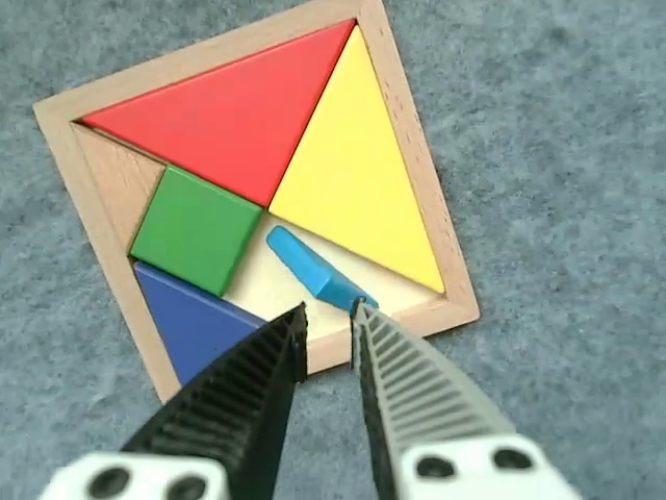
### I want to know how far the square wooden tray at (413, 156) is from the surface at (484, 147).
2.8 centimetres.

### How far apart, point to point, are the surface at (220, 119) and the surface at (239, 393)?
9.7 centimetres.

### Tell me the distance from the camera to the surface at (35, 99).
16.4 centimetres.

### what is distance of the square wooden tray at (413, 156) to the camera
15.8 centimetres.

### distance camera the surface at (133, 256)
16.7 centimetres.

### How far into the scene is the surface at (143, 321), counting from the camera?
16.8 centimetres.

